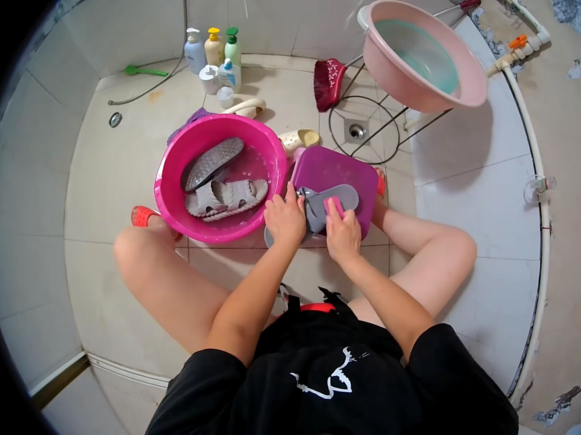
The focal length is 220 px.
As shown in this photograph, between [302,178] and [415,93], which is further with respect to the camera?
[302,178]

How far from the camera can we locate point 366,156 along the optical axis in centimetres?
90.1

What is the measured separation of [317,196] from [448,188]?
59.7 centimetres

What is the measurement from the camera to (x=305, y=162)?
0.59m

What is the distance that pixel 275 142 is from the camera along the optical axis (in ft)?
2.11

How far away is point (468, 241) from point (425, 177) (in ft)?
1.81

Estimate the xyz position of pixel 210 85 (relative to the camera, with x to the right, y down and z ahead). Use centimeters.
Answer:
(-35.6, -55.2, 77.8)

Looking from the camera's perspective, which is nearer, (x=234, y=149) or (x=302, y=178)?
(x=302, y=178)

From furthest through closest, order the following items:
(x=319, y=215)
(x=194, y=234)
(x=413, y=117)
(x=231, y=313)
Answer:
(x=413, y=117)
(x=194, y=234)
(x=319, y=215)
(x=231, y=313)

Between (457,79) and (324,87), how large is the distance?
602 mm

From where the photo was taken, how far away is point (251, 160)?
762 mm

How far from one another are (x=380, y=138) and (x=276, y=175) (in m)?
0.58

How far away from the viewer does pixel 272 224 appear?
0.52 metres

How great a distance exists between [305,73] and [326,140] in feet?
1.22

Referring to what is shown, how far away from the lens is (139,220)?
2.297 ft

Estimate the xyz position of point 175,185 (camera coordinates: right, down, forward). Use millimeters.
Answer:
(-383, -104, 661)

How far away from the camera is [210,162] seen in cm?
72.6

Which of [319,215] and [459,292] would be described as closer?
[319,215]

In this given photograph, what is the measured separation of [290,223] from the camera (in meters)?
0.49

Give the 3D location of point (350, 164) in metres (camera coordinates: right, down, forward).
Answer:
(0.166, -0.150, 0.595)

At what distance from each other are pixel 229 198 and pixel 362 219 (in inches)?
16.55

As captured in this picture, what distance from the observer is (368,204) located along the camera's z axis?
23.06 inches

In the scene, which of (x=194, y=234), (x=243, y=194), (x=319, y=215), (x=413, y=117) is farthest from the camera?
(x=413, y=117)
